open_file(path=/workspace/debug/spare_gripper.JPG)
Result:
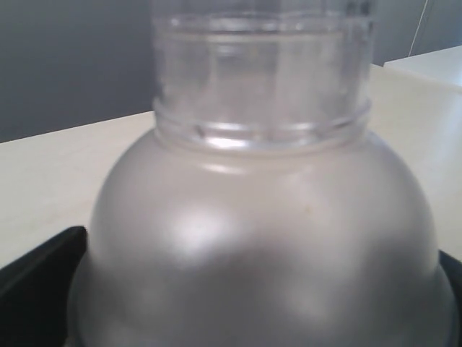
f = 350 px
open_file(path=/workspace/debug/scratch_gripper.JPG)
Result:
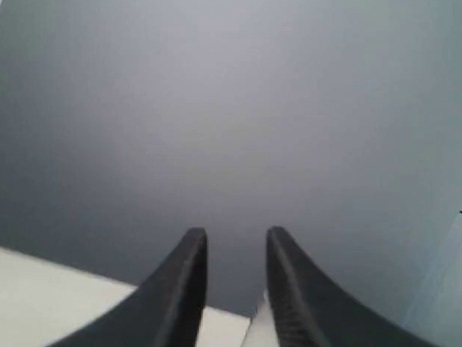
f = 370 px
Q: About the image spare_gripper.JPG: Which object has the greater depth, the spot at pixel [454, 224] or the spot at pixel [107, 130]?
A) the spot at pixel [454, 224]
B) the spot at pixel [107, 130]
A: B
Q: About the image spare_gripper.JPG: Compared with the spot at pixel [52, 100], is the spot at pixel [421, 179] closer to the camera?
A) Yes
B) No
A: A
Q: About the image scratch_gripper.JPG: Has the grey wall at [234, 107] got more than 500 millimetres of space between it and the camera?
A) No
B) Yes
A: B
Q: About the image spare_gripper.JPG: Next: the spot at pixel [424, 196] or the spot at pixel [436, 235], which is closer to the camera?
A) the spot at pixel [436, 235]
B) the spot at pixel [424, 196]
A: A
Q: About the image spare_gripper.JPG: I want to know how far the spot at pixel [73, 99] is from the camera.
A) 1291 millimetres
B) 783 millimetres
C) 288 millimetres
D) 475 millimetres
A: B
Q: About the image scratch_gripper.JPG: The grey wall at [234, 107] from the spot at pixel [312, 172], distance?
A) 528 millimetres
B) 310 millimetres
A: B
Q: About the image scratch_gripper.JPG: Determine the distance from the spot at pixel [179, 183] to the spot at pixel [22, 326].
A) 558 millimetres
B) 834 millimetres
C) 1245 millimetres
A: A
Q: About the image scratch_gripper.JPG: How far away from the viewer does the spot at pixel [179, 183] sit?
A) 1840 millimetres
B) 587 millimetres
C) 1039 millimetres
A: C
